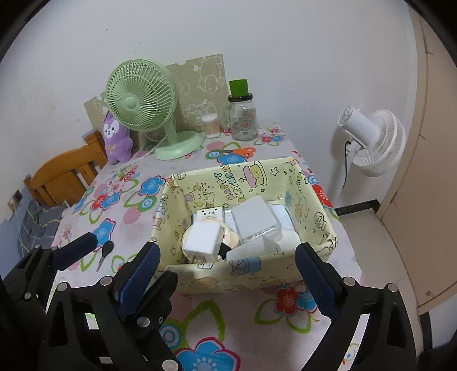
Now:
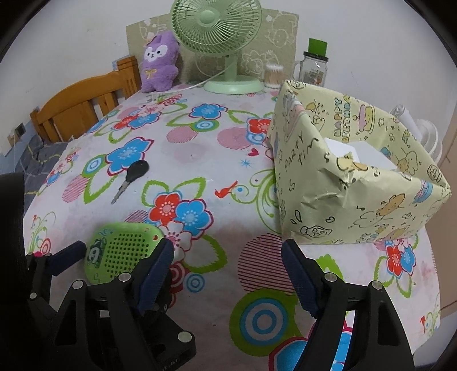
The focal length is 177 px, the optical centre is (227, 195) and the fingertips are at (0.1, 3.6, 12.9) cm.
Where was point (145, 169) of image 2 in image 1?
[112, 247]
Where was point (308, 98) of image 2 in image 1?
[191, 183]
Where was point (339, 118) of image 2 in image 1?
[225, 186]
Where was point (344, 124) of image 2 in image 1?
[234, 189]
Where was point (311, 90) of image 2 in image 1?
[191, 176]
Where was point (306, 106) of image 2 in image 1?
[193, 188]
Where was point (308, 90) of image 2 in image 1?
[188, 177]
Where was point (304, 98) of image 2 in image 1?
[188, 184]
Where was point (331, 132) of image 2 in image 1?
[224, 198]
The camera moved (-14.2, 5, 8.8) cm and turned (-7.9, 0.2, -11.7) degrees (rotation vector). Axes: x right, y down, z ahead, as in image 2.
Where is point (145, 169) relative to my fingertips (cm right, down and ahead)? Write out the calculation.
Match in image 1: (112, 247)
Lens distortion: too large to triangulate
Depth by eye ≈ 21.0 cm
Right of the camera ≈ -10.6 cm
Down from the camera ≈ -3.3 cm
From the fingertips = (right, down, depth) − fingertips = (-10.6, -3.3, 21.0) − (0.1, 3.6, 12.9) = (-10.7, -6.9, 8.1) cm
Would the fingertips close on that exact spot? no
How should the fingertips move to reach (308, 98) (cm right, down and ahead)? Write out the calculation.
Match in image 1: (191, 183)
Lens distortion: too large to triangulate
Depth by eye ≈ 16.9 cm
Right of the camera ≈ 9.6 cm
Down from the camera ≈ -11.5 cm
From the fingertips = (right, down, depth) − fingertips = (9.6, -11.5, 16.9) − (0.1, 3.6, 12.9) = (9.5, -15.1, 4.0) cm
Would the fingertips close on that exact spot? no
